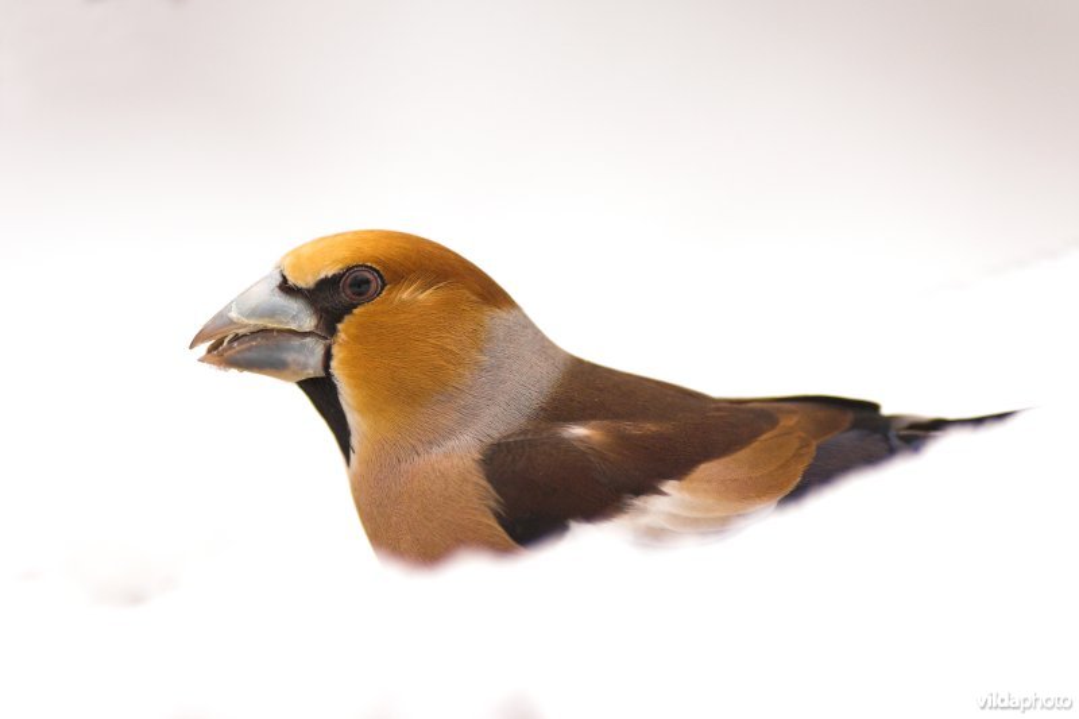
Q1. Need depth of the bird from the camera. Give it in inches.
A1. 16

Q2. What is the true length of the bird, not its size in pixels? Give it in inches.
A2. 6

